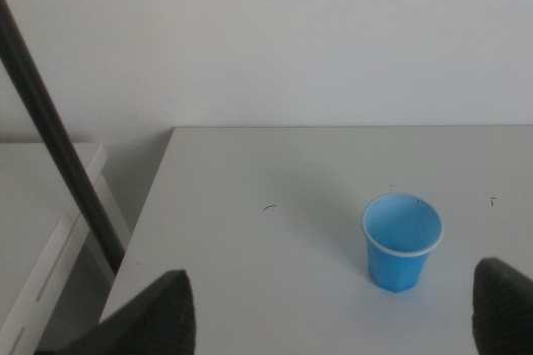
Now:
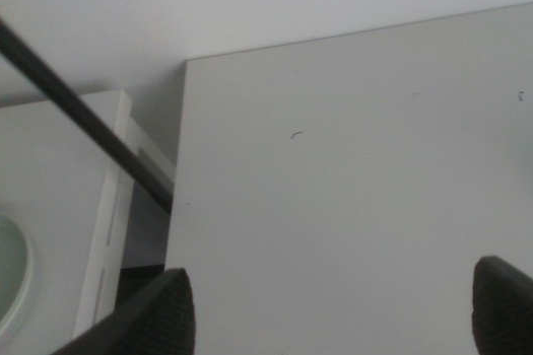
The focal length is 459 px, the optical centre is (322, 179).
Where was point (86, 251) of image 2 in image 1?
[18, 294]
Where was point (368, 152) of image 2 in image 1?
[340, 233]
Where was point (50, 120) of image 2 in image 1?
[18, 161]
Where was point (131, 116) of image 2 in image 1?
[102, 172]
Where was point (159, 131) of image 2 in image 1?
[128, 196]
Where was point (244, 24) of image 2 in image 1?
[237, 101]
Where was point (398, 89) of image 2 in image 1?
[376, 180]
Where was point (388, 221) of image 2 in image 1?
[353, 303]
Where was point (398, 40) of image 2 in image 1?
[380, 139]
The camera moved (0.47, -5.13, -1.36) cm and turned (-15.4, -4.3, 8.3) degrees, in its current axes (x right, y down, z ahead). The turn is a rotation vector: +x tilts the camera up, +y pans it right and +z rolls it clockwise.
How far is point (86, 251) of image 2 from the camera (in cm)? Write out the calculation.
Same point in image 1: (18, 294)
Lens distortion: small
Without the rotation = (18, 294) rotated by (15.4, 4.3, -8.3) degrees = (85, 203)
Shift in y = 203 - 251 = -48 px
Pixels from centre = 203 - 179 = 24 px
Depth = (focal length * move down - pixels from centre * move ahead) / shift = (459 * (-5.13) - 24 * (-1.36)) / (-48) = (-2354.67 - (-32.64)) / (-48) = -2322.03 / (-48) = 48.4 cm
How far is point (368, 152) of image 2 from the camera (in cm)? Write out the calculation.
Same point in image 1: (340, 233)
Lens distortion: small
Without the rotation = (340, 233) rotated by (15.4, 4.3, -8.3) degrees = (374, 103)
Shift in y = 103 - 152 = -49 px
Pixels from centre = 103 - 179 = -76 px
Depth = (focal length * move down - pixels from centre * move ahead) / shift = (459 * (-5.13) - (-76) * (-1.36)) / (-49) = (-2354.67 - 103.36) / (-49) = -2458.03 / (-49) = 50.2 cm
